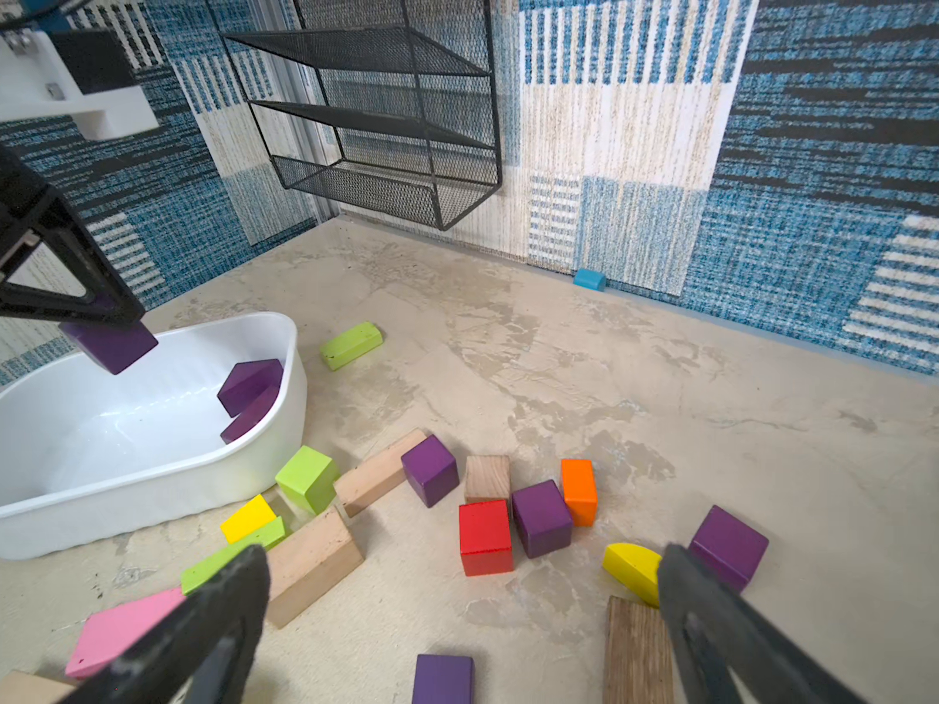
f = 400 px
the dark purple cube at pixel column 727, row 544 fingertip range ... 0.20 metres
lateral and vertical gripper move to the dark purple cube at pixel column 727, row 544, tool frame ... 0.14 metres right and 0.10 metres down
